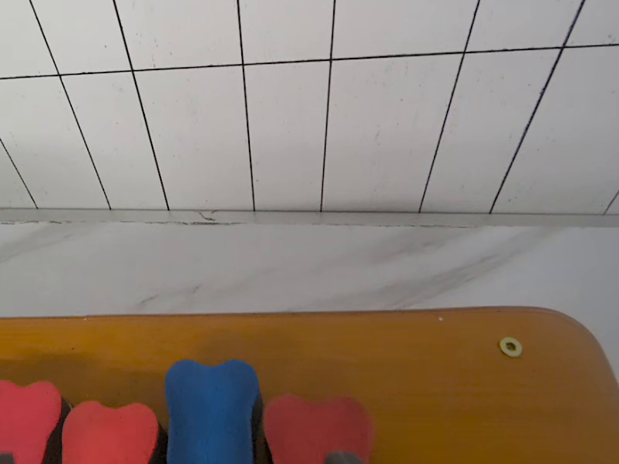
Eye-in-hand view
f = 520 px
In camera coordinates, the point at (304,85) has a depth of 0.36 metres.
The point at (285,303) and the point at (452,220) sit about 0.15 metres from each other.
Comparing the point at (288,457) and the point at (480,109), the smaller distance from the camera belongs to the point at (288,457).
Comparing the point at (285,303) with the point at (551,3), the object at greater depth is the point at (285,303).
The estimated depth of the point at (241,237) from the camera is 0.44 metres.
The Euclidean distance from the point at (551,3) to the point at (304,85) measures 0.14 metres.
The point at (452,220) has a depth from the camera of 0.46 metres.
The point at (480,109) and the point at (241,237) sit about 0.19 metres from each other.
